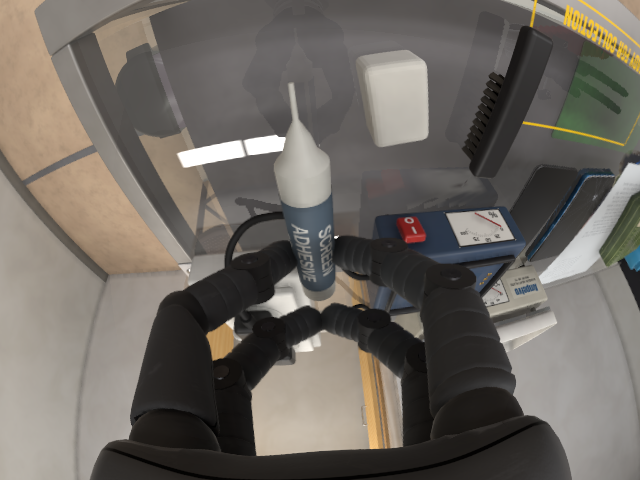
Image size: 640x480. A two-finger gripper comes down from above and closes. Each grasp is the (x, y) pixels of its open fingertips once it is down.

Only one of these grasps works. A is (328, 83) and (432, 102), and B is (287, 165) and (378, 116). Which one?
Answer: A

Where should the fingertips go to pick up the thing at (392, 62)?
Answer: [[334, 116], [435, 67]]

